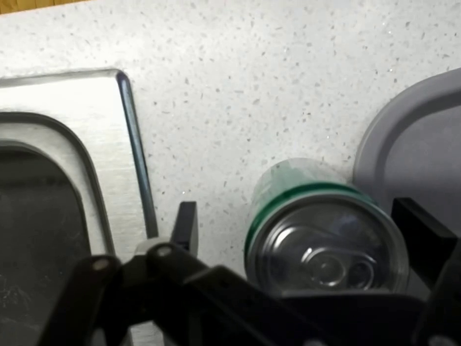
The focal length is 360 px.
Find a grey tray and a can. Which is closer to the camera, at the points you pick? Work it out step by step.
Grey tray: at (447, 154), depth ≈ 20.9 cm
Can: at (324, 242), depth ≈ 12.2 cm
Comparison: 12.2 < 20.9
Closer: can
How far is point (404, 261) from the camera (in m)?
0.122
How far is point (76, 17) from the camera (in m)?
0.222
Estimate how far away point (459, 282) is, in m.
0.087
